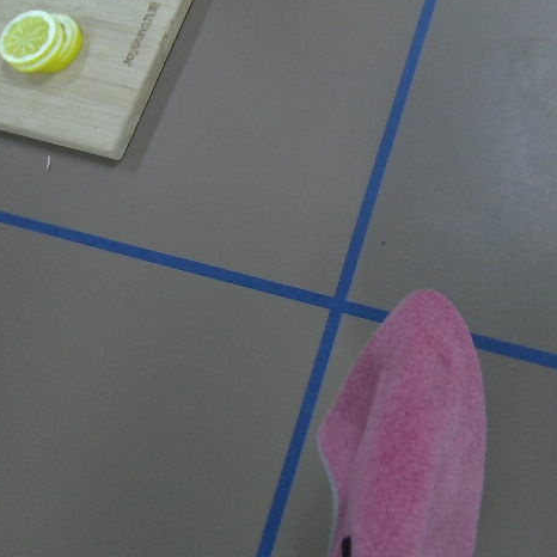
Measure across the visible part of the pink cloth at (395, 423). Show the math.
Actual size: about 6.4 cm
Opposite edges: (322, 423), (484, 423)
Size in pixels = 484 - 322 = 162 px
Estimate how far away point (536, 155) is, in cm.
43.0
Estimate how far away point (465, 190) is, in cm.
43.2
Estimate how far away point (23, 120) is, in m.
0.510
